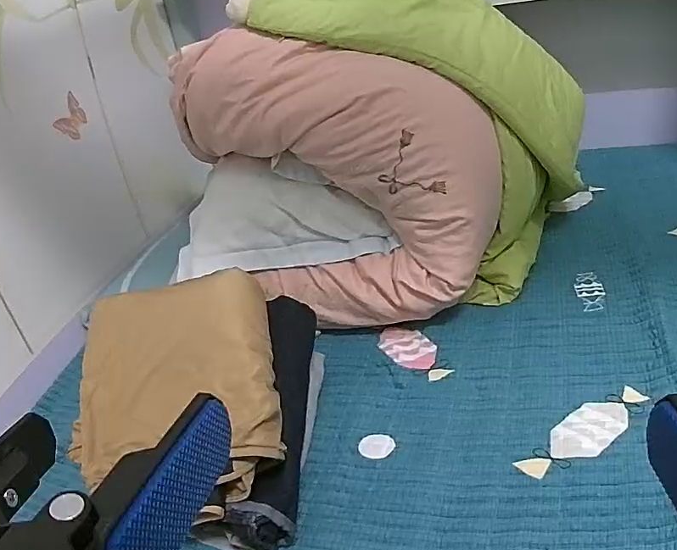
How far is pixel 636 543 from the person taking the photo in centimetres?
36.8

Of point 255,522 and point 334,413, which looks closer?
point 255,522

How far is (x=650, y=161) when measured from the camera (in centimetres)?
99.1

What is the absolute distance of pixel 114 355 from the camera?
1.883ft

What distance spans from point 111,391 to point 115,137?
694 millimetres

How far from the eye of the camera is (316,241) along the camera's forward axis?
30.19 inches

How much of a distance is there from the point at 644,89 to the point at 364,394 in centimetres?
93.1

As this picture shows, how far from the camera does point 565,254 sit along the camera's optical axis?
2.616 ft

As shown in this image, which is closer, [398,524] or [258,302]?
[398,524]

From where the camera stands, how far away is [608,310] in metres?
0.65

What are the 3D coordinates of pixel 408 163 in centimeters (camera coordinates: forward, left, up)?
(66.3, -8.8, 14.3)

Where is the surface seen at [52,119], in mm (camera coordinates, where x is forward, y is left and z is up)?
(883, 571, 289)

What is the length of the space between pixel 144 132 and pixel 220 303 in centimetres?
72.5

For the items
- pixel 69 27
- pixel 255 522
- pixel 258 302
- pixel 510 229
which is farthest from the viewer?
pixel 69 27

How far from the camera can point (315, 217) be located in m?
0.77

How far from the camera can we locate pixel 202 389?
514mm

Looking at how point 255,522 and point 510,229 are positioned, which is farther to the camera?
point 510,229

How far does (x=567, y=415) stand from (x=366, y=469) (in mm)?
232

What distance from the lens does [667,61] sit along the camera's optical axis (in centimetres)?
93.6

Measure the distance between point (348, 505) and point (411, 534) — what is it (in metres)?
0.08

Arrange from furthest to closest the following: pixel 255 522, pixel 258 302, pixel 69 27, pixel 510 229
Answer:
pixel 69 27, pixel 510 229, pixel 258 302, pixel 255 522

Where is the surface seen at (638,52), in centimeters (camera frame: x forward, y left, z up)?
(95.1, -64.9, 50.0)

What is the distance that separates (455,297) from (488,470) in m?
0.25
